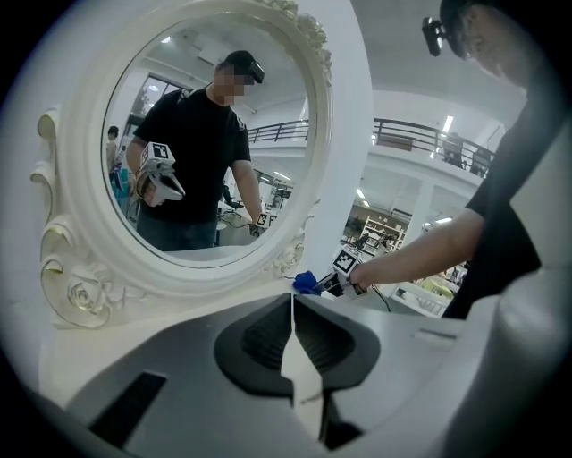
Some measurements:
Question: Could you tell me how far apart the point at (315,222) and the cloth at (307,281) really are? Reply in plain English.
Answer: Straight-line distance, the point at (315,222) to the cloth at (307,281): 0.234 metres.

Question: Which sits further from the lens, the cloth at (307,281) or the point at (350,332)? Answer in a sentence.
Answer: Between the cloth at (307,281) and the point at (350,332), the one that lies farther from the camera is the cloth at (307,281).

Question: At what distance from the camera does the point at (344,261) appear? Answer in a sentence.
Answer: From where the picture was taken, the point at (344,261) is about 0.388 metres away.

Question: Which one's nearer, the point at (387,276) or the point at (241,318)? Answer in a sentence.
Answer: For the point at (387,276) versus the point at (241,318), closer to the camera is the point at (241,318).

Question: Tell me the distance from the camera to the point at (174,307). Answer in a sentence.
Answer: The camera is separated from the point at (174,307) by 0.202 metres.

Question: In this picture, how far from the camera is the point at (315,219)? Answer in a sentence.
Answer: From the viewpoint of this photo, the point at (315,219) is 0.532 metres away.

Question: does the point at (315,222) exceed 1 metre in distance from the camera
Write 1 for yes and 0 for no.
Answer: 0

